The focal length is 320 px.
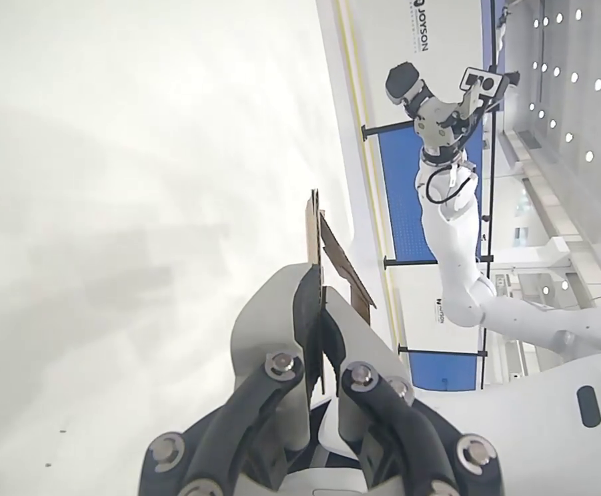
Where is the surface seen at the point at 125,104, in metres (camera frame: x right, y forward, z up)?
(-0.148, 0.291, 0.121)

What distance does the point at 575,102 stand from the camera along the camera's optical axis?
5.501m

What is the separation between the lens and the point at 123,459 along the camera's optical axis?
0.240 metres

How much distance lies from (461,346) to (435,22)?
11.416ft

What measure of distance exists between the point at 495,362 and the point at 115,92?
4.947 m

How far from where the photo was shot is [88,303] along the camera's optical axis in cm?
23.4

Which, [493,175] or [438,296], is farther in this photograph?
[438,296]

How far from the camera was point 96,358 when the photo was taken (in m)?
0.233

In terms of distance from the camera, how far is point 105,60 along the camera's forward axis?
0.906 feet

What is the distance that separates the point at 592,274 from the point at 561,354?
5.935 metres

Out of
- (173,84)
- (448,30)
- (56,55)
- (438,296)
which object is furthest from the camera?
(438,296)

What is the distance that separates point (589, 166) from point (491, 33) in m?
4.488

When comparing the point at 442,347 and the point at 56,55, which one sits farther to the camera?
the point at 442,347

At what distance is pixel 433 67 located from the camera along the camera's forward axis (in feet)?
8.965

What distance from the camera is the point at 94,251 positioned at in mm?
246

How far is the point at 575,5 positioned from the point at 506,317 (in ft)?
23.743

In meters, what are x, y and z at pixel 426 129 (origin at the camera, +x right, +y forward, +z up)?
(0.203, 0.524, 0.190)

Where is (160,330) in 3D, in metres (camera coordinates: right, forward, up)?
(-0.129, 0.293, -0.075)

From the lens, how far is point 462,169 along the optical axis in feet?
1.804

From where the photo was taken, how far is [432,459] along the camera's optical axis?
0.195 feet

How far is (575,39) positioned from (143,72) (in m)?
7.609

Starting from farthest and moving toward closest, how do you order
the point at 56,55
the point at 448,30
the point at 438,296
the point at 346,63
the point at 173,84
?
the point at 438,296 > the point at 346,63 > the point at 448,30 > the point at 173,84 > the point at 56,55

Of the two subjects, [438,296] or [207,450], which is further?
[438,296]
